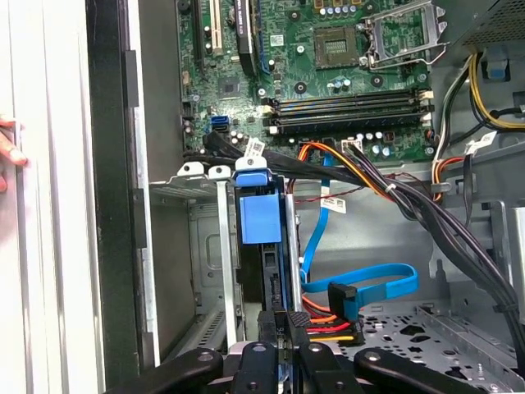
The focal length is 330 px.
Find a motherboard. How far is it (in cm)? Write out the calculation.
Location: (281, 73)
Endpoints: (181, 81), (429, 81)
Span in pixels = 429 - 181 = 248 px
Physical span ≈ 24.5 cm
Depth = focal length · physical span / span in pixels = 330 · 24.5 / 248 = 32.6 cm
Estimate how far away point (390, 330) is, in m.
0.282
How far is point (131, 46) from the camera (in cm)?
17.8
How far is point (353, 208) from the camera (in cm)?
33.6
